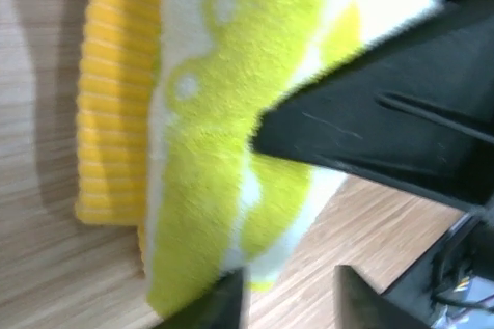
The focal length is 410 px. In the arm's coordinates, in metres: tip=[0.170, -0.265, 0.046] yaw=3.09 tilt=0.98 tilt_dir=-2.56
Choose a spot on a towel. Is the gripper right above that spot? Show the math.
Towel: pixel (247, 33)
Going straight down, the gripper lands at: (227, 242)
Offset right in the picture ≈ -0.033 m (measured in the arm's xy plane; from this camera angle, the point appears right of the landing spot)
Offset up in the picture ≈ 0.076 m
Picture right, in the arm's axes = (cos(yaw), sin(yaw)) = (cos(3.09), sin(3.09)) = (-0.999, 0.052)
Picture up, in the arm's axes = (-sin(yaw), cos(yaw)) = (-0.052, -0.999)
Move = offset right · picture right + offset up · picture up = -0.033 · (-0.999, 0.052) + 0.076 · (-0.052, -0.999) = (0.029, -0.078) m
Goal = tip + move = (0.170, -0.265) + (0.029, -0.078) = (0.199, -0.343) m
Length of the move = √(0.029² + (-0.078)²) = 0.083 m
Lined up (within 0.02 m)? 0.083 ≥ 0.02, so no
